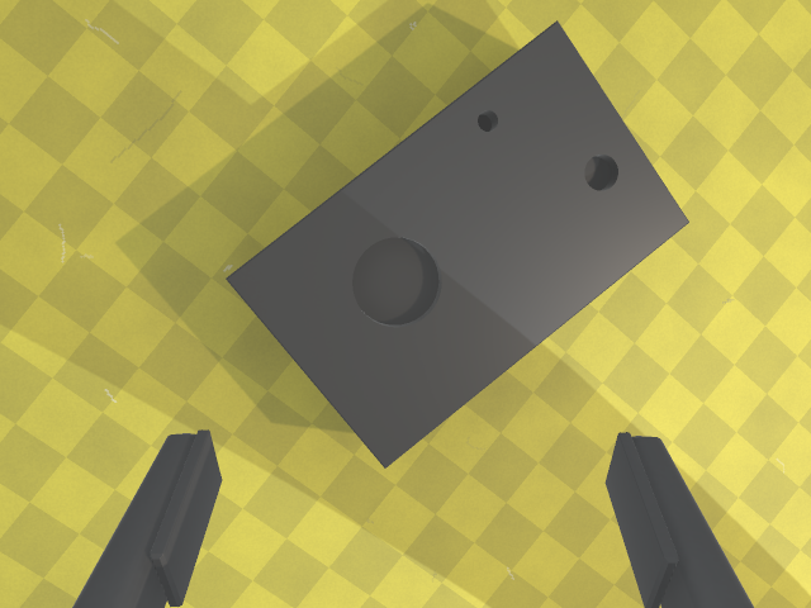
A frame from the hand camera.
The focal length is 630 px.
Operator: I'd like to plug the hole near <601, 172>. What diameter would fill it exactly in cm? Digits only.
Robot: 1.1
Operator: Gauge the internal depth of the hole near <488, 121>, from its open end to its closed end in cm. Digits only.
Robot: 0.6
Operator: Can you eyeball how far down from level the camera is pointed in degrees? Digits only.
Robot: 79
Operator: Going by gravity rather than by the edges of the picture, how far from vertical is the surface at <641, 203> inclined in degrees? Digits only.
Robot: 90
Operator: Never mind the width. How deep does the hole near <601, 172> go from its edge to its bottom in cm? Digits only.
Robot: 0.5
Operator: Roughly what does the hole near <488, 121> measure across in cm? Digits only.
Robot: 0.6
